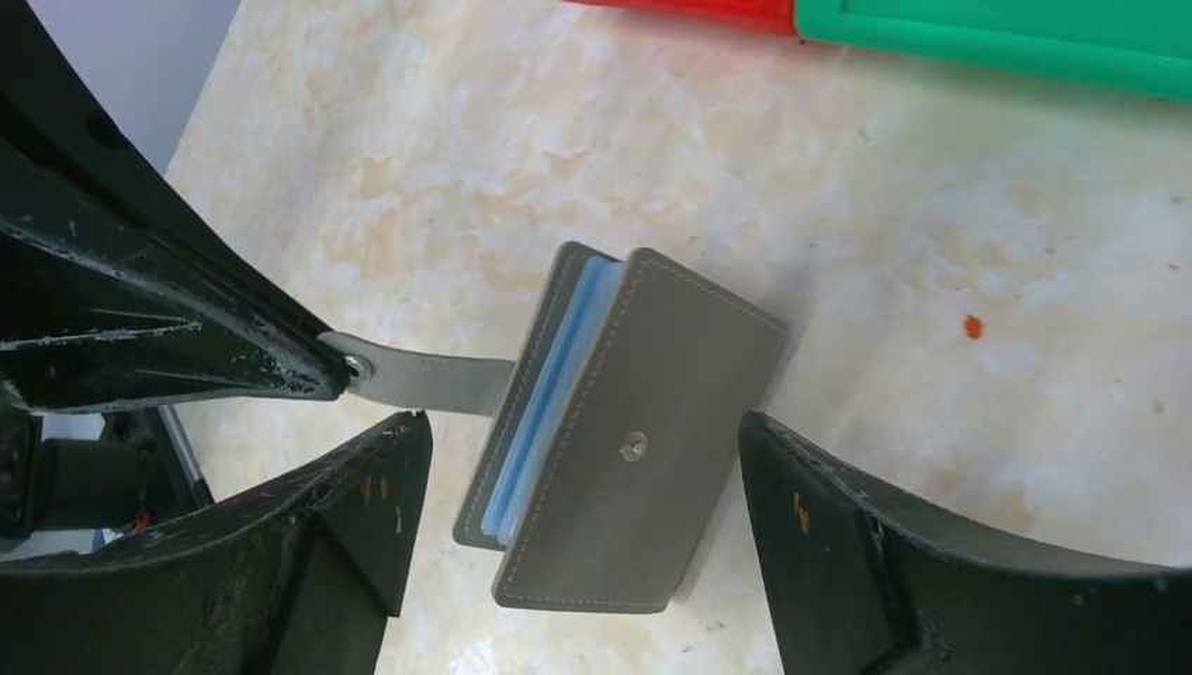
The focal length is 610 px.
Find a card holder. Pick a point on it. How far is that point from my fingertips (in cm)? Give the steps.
Where the fingertips would meet: at (580, 425), depth ≈ 14.9 cm
Card holder: at (651, 352), depth ≈ 16.6 cm
Ahead = object depth - fingertip depth = 16.6 - 14.9 = 1.7 cm
Right of the fingertips ≈ 1.9 cm
Down from the fingertips ≈ -1.8 cm
Total distance = sqrt(ahead^2 + right^2 + down^2) = sqrt(1.7^2 + 1.9^2 + (-1.8)^2) = 3.1 cm
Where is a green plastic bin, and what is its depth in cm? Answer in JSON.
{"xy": [1106, 42], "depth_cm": 14.1}
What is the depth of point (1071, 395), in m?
0.160
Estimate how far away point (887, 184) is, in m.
0.197
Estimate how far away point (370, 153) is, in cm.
37.6
